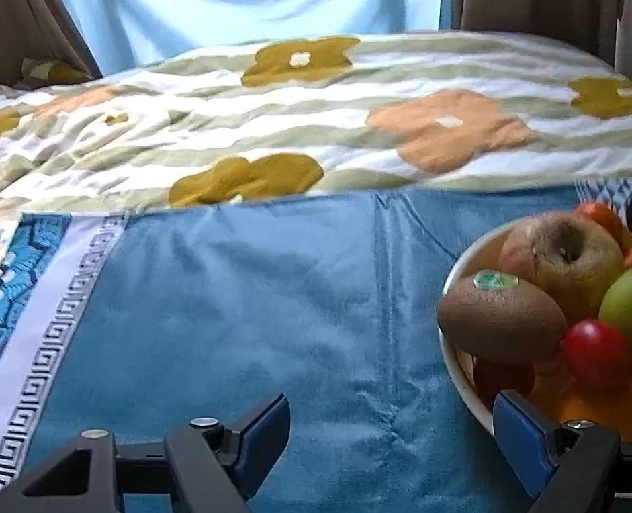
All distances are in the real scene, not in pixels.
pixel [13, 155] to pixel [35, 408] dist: 948 mm.
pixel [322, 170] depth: 791 mm.
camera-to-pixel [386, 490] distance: 223 mm.
